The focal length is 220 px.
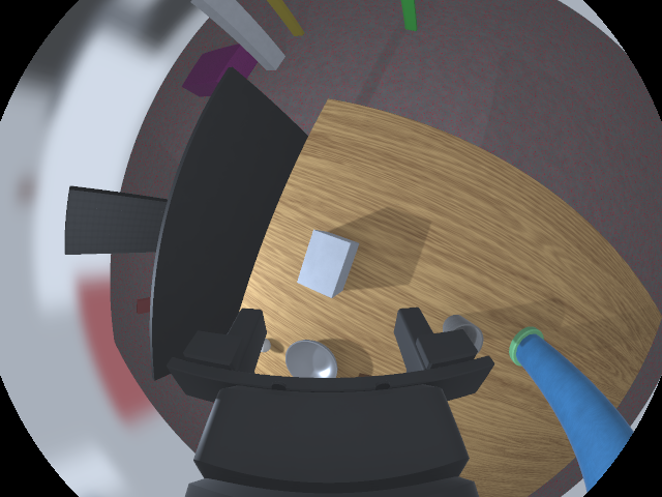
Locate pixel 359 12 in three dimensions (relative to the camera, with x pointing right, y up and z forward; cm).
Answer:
(26.3, 217.3, 118.4)

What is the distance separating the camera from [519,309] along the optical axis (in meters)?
0.330

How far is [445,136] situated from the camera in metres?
0.379

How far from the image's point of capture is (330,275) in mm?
392

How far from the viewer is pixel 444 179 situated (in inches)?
15.17

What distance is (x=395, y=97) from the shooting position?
3.771ft

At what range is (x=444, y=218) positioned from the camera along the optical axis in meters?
0.388

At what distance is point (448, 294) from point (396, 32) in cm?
197.1

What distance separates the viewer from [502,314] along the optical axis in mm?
345

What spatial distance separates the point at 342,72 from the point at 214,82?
3.667ft

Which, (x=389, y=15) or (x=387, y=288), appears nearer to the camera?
(x=387, y=288)

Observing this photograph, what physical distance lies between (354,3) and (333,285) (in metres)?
2.618

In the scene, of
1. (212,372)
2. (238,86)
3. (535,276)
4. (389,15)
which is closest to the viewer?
(212,372)

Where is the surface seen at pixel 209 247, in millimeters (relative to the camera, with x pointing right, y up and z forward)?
(-426, 2, 693)

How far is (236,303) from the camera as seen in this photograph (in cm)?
99.0

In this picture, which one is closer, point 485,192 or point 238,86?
point 485,192

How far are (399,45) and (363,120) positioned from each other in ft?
4.874
